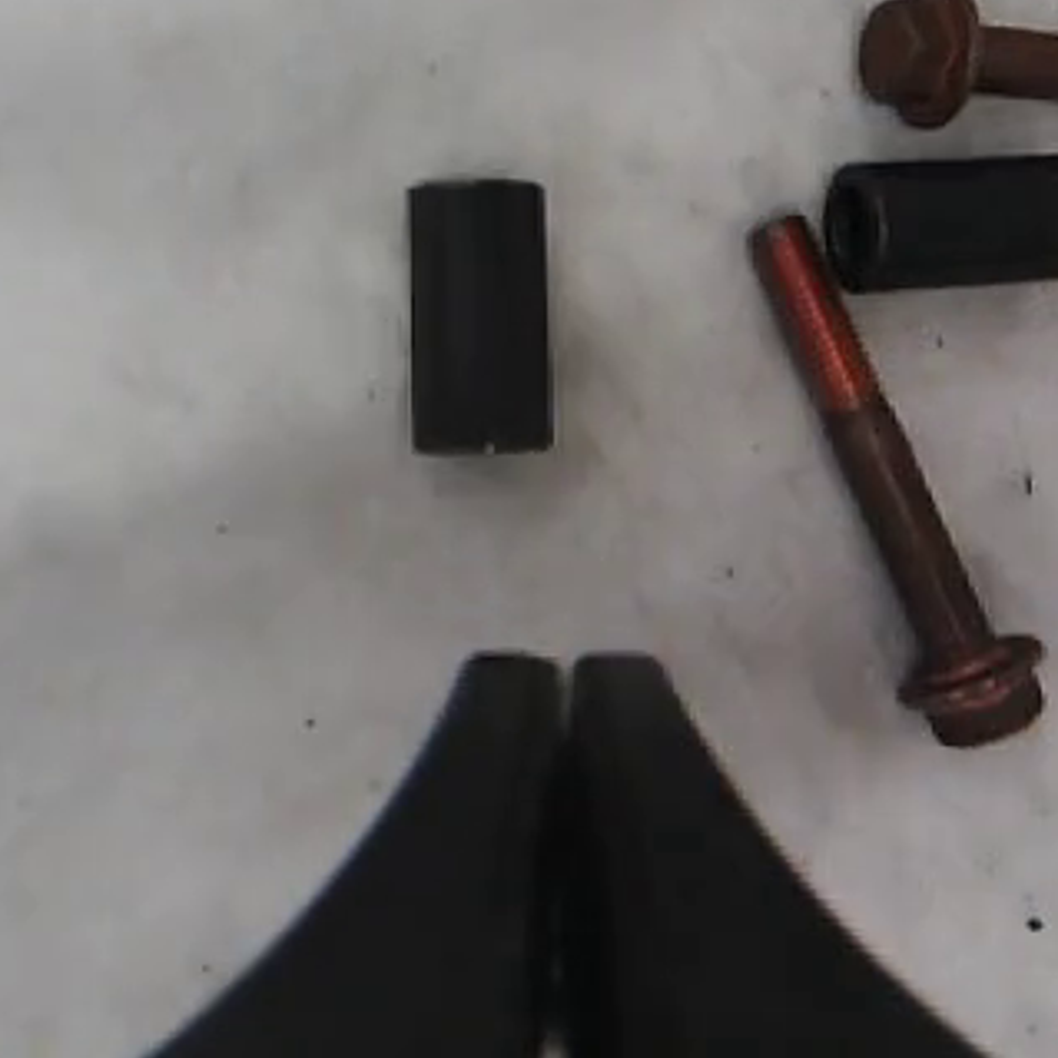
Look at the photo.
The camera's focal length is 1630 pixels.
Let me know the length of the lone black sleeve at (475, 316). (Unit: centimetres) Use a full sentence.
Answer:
Lengthwise, the lone black sleeve at (475, 316) comes in at around 3.4 cm.
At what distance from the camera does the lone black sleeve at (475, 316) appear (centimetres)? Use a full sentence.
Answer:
The camera is separated from the lone black sleeve at (475, 316) by 20.2 cm.
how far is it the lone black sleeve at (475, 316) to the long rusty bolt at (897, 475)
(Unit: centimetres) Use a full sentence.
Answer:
The distance from the lone black sleeve at (475, 316) to the long rusty bolt at (897, 475) is 6.3 cm.
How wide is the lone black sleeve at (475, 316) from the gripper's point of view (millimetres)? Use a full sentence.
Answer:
The lone black sleeve at (475, 316) has a width of 17 mm.
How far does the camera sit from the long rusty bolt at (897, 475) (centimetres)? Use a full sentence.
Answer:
The z-distance from the camera to the long rusty bolt at (897, 475) is 22.1 cm.
